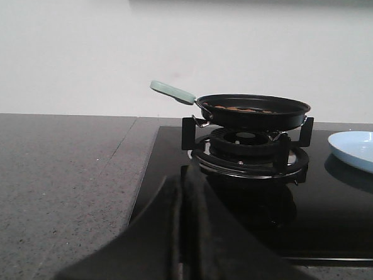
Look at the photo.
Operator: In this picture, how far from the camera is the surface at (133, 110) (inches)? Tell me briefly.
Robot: The distance between the lens and the surface at (133, 110) is 29.5 inches.
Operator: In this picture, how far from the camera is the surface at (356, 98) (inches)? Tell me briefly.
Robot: The distance between the lens and the surface at (356, 98) is 29.2 inches.
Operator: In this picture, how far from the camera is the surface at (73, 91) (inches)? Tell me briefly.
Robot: The distance between the lens and the surface at (73, 91) is 28.9 inches.
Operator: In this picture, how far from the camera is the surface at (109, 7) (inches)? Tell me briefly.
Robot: The distance between the lens and the surface at (109, 7) is 26.5 inches.
